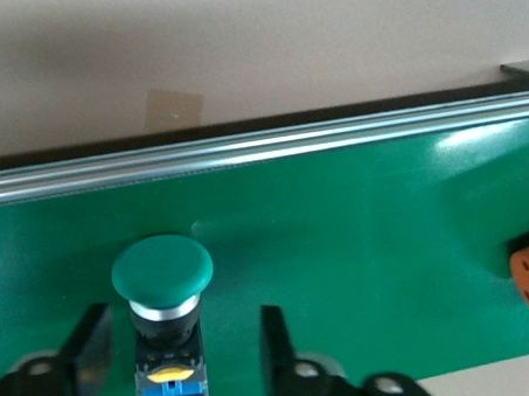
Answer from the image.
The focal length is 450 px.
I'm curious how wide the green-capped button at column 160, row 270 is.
roughly 3.8cm

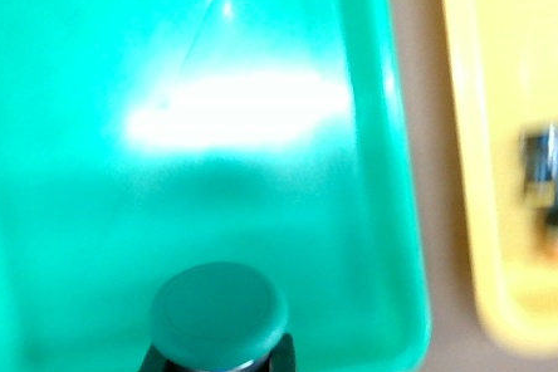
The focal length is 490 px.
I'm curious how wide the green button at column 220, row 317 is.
roughly 3.8cm

